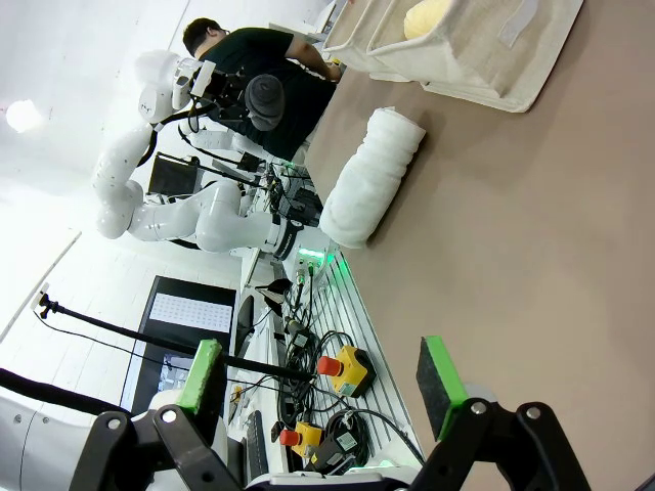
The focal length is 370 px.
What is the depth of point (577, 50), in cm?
26.5
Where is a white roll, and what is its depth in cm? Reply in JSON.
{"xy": [358, 202], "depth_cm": 52.1}
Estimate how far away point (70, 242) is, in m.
3.43
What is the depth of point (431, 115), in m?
0.52
